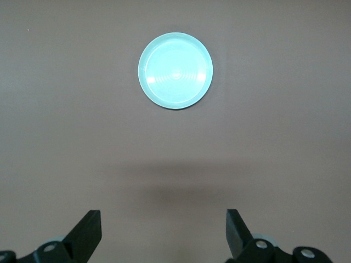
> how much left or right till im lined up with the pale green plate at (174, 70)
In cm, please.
0.3 cm right, more or less.
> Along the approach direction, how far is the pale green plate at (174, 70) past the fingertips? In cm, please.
Looks like 38.9 cm.
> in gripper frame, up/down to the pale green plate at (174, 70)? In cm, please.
About 19.0 cm up.
